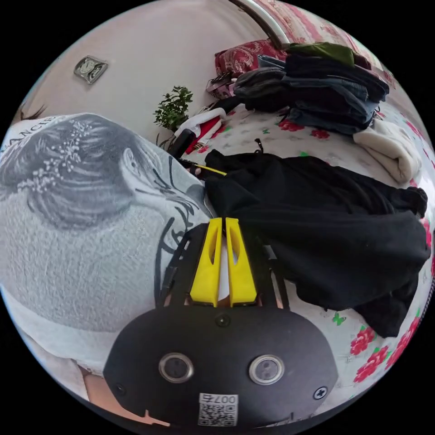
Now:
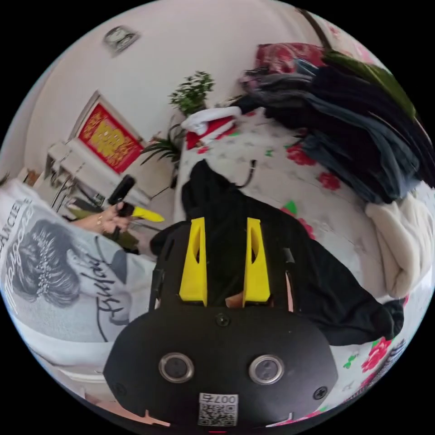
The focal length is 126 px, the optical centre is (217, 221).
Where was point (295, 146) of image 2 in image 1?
[283, 121]
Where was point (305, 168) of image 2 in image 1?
[299, 132]
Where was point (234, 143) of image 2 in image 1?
[232, 135]
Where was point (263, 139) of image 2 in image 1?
[255, 124]
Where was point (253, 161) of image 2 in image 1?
[257, 139]
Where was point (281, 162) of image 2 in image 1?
[279, 133]
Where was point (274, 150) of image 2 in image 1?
[269, 128]
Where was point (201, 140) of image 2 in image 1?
[198, 142]
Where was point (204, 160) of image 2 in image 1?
[214, 151]
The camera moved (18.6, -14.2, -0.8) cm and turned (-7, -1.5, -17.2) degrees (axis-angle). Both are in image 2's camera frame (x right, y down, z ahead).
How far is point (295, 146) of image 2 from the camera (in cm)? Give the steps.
In image 1: (283, 121)
Lens distortion: too large to triangulate
Depth ≈ 45.6 cm
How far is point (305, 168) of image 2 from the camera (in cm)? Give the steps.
In image 1: (299, 132)
Lens distortion: too large to triangulate
Depth ≈ 39.0 cm
